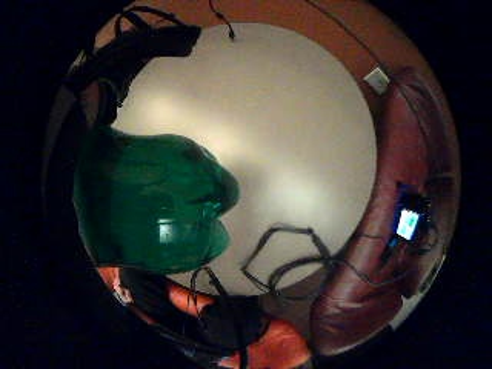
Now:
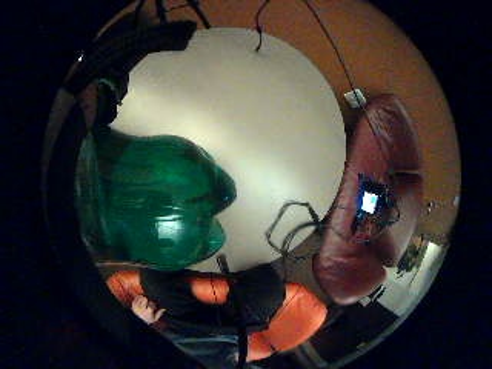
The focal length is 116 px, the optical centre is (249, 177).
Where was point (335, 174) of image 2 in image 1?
[362, 183]
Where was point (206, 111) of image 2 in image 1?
[174, 111]
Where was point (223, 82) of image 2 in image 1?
[194, 78]
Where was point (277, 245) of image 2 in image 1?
[260, 279]
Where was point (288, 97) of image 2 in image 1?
[272, 75]
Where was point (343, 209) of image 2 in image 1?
[371, 238]
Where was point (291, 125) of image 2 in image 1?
[277, 109]
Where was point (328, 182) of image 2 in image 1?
[348, 196]
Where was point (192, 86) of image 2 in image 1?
[167, 90]
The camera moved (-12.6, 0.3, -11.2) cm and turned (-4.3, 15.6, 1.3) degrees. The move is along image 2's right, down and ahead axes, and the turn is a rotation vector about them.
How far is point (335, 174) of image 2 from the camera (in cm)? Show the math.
Same point in image 1: (362, 183)
Lens distortion: too large to triangulate
Depth by eye ≈ 36.6 cm
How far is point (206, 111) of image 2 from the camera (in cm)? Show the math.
Same point in image 1: (174, 111)
Lens distortion: too large to triangulate
Depth by eye ≈ 26.8 cm
